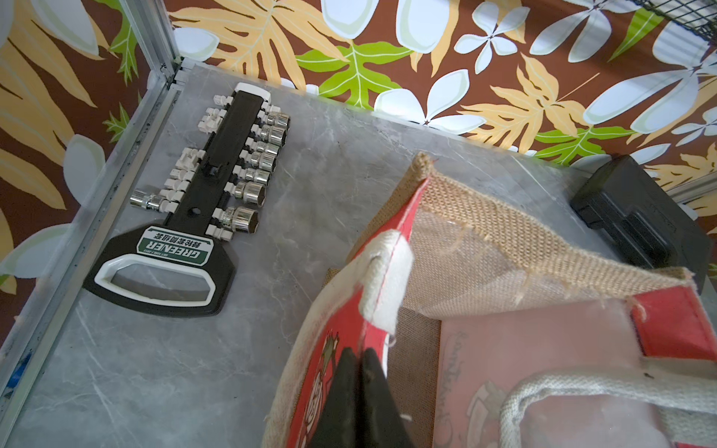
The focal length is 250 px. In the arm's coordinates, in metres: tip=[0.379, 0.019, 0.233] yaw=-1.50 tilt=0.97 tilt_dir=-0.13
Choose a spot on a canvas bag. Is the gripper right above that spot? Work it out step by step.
Canvas bag: at (494, 263)
Where the gripper would land: (303, 361)
Error right in the image ≈ 0.104 m
Error up in the image ≈ 0.056 m
Image right, in the arm's axes = (cos(yaw), sin(yaw)) = (cos(-1.50), sin(-1.50)) = (0.071, -0.997)
Image up, in the arm's axes = (-sin(yaw), cos(yaw)) = (0.997, 0.071)
Move = error right * image right + error up * image up = 0.104 * (0.071, -0.997) + 0.056 * (0.997, 0.071) = (0.063, -0.100) m
New position = tip + move = (0.379, 0.019) + (0.063, -0.100) = (0.442, -0.081) m
Length of the move = sqrt(0.063^2 + (-0.100)^2) = 0.118 m
Lined up (within 0.02 m)? 0.118 >= 0.02, so no
